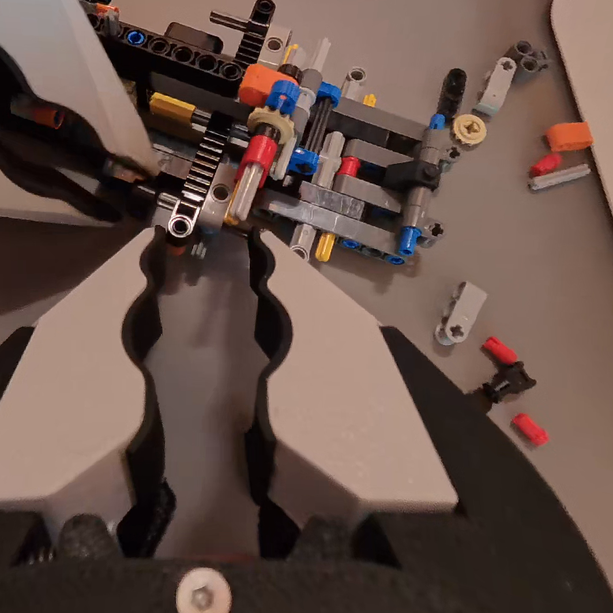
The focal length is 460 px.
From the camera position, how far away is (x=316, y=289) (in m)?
0.108

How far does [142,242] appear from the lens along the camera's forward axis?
0.113m

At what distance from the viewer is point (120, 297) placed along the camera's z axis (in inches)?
3.73

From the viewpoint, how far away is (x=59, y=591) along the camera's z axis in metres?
0.047

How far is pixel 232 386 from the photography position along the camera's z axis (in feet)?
0.508

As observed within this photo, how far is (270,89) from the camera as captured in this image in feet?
0.407

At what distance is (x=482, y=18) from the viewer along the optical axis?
0.211 meters

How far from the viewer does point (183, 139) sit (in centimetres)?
15.0

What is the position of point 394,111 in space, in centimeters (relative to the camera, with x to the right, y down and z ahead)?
(3.2, -7.8, 19.1)

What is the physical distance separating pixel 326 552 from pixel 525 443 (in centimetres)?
13.5

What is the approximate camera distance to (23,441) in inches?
2.52

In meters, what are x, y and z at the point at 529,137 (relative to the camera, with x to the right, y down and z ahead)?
(0.084, -0.068, 0.204)

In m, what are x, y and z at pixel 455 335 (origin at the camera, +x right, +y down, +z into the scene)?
(0.047, 0.009, 0.173)
